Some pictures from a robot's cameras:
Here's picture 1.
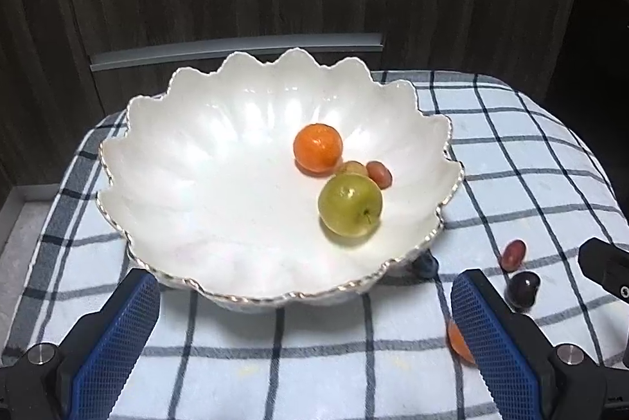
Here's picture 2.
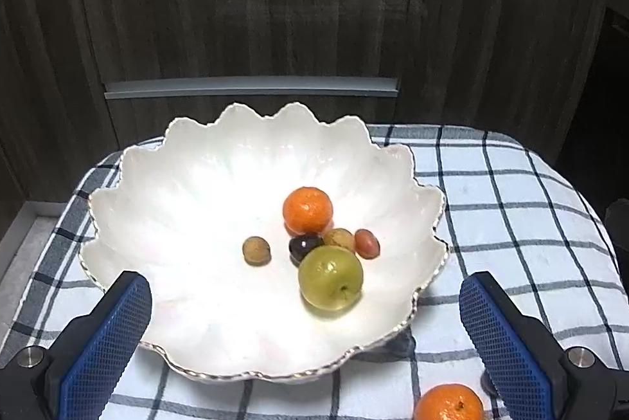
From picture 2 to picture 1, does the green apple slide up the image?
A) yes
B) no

A)

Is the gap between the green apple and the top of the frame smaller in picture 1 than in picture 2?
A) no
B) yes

B)

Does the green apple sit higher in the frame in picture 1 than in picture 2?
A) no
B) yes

B)

